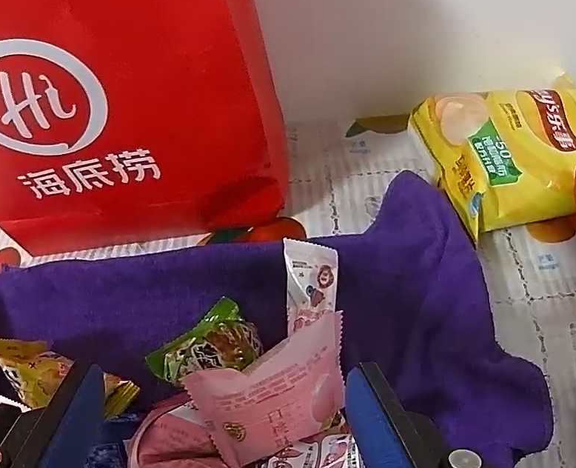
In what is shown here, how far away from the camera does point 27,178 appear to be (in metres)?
0.255

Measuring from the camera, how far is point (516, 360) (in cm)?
20.3

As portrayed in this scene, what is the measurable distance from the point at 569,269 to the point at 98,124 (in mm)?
312

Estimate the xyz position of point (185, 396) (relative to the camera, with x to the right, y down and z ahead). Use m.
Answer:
(-0.049, 0.080, 0.209)

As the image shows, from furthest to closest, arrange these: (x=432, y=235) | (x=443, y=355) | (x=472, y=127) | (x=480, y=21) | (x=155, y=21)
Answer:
(x=480, y=21), (x=472, y=127), (x=432, y=235), (x=443, y=355), (x=155, y=21)

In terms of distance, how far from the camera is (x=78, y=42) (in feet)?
0.583

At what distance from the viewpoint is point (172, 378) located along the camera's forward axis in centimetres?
23.7

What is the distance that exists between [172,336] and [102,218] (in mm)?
97

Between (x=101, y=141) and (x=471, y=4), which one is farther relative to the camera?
(x=471, y=4)

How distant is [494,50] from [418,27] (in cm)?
7.3

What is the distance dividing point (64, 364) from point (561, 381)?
297 millimetres

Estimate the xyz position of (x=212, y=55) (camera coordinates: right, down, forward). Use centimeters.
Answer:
(-3.3, -8.3, 19.8)

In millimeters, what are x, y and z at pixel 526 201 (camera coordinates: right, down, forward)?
(158, -22, 271)

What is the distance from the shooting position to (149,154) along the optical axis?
24.7 cm

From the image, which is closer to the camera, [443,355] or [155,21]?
[155,21]

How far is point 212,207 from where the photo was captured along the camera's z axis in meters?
0.298

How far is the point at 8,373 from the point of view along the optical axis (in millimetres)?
214

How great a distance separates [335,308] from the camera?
0.873 ft

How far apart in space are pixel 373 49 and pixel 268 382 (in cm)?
26.5

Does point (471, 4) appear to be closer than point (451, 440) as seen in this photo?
No

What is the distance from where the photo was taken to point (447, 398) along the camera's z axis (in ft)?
0.717

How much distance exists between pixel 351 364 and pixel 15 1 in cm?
25.2

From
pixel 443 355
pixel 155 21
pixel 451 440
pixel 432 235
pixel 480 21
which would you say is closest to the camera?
pixel 155 21
